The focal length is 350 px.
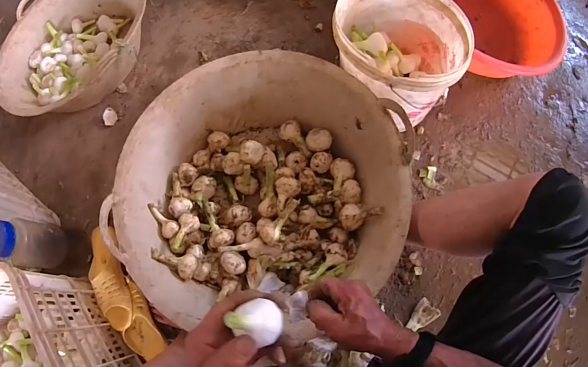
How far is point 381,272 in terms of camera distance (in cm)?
52.8

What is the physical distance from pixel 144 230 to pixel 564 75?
1.241 metres

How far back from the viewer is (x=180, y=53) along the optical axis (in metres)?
0.865

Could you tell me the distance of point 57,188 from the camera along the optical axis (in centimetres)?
77.9

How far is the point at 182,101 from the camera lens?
2.159 feet

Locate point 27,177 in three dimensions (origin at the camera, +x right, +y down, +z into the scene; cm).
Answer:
(-77.4, -0.9, 80.5)

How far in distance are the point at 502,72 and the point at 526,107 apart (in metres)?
0.139

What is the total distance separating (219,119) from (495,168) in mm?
666

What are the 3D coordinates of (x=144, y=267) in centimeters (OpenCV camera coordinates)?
(-25.7, 15.0, 55.8)

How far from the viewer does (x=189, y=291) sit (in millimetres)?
603

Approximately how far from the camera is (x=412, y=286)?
68.5 cm

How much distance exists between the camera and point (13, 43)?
2.551ft

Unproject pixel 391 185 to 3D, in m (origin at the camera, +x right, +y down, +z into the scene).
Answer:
(0.170, 0.004, 0.588)

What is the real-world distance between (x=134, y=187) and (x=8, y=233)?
0.277 metres

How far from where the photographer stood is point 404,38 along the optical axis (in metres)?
0.766

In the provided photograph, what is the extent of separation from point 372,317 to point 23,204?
764 mm

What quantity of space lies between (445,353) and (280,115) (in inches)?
23.07

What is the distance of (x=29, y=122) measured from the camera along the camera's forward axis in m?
0.858
